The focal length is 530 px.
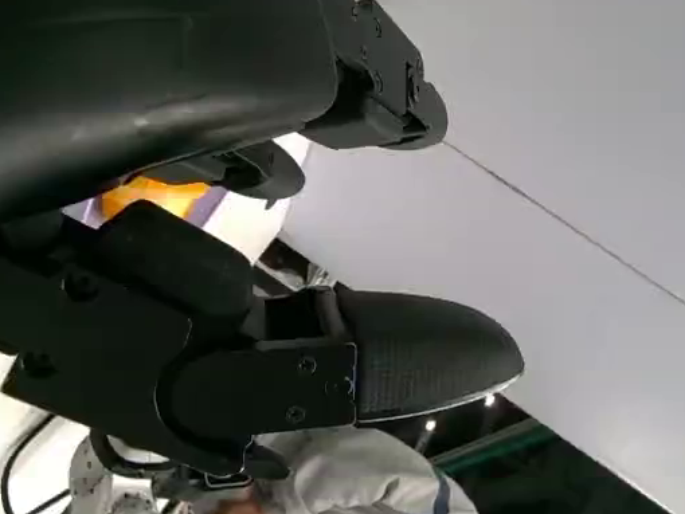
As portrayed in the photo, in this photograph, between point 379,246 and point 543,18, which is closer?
point 543,18

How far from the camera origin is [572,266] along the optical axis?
0.538 meters

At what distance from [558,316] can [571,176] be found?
0.571 ft

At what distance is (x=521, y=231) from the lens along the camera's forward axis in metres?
0.544

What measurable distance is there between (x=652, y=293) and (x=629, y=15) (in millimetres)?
264

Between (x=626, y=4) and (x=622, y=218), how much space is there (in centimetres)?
18.7

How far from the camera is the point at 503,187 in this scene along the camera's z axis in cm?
52.5

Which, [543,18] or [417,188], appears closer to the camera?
[543,18]

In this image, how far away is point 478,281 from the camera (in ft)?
2.004

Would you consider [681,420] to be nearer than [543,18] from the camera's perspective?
No

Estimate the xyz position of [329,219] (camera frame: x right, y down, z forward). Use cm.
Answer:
(-1.6, -4.8, 67.7)

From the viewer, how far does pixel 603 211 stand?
0.488 metres

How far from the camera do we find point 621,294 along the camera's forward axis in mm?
529

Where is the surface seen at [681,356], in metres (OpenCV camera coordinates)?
(0.347, 0.102, 0.536)

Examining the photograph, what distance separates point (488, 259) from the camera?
58.6cm

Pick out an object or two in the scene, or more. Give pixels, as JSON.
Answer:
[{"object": "bread", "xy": [152, 195]}]

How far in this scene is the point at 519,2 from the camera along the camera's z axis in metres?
0.427

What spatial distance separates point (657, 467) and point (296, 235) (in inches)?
21.05
